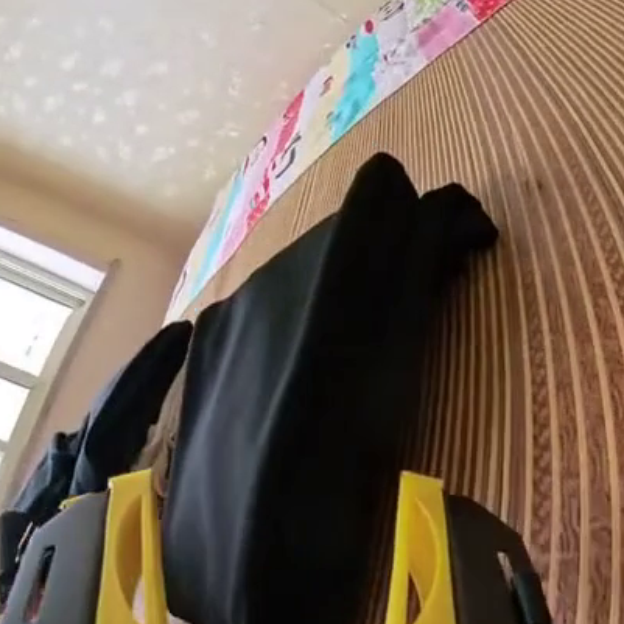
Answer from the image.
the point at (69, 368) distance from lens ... 1.6 meters
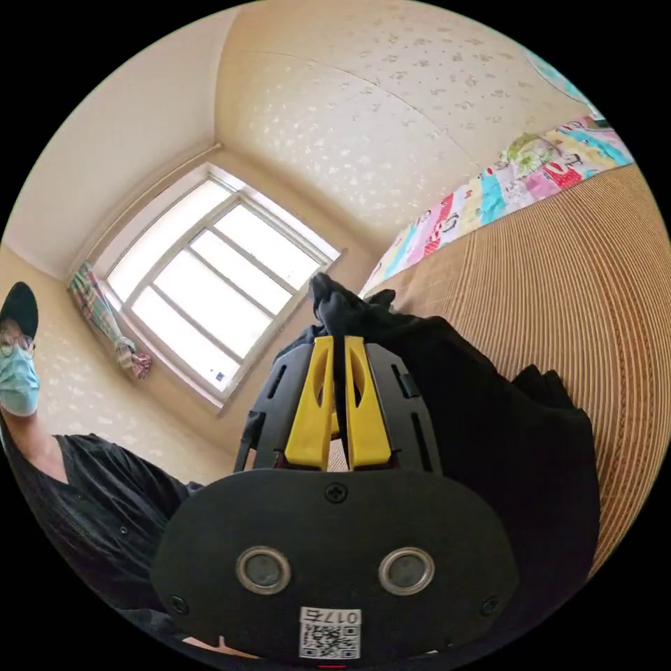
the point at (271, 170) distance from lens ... 1.6 meters
